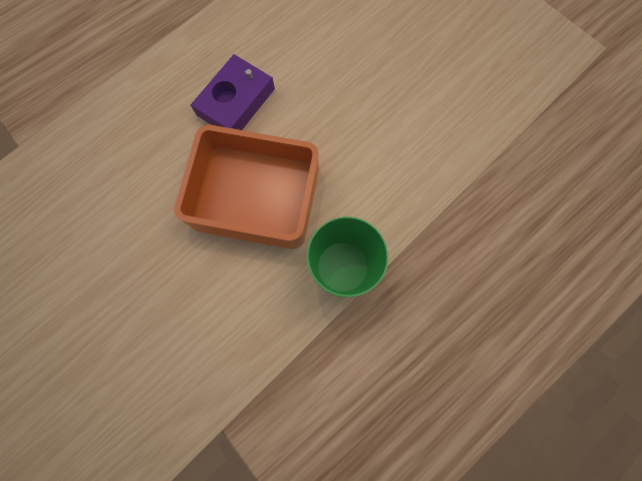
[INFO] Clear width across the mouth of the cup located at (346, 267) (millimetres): 55 mm
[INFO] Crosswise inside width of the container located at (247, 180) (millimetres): 76 mm
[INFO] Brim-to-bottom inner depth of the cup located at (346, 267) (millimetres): 55 mm
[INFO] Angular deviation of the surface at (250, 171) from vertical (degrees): 90 degrees
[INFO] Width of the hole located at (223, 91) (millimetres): 23 mm
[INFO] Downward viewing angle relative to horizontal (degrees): 77 degrees
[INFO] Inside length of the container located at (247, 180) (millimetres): 95 mm
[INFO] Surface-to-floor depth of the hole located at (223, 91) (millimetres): 15 mm
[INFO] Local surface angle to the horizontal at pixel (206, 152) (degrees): 88 degrees
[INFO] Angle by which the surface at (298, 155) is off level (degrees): 89 degrees
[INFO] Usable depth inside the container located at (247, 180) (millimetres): 29 mm
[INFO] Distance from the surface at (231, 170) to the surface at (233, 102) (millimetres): 62 mm
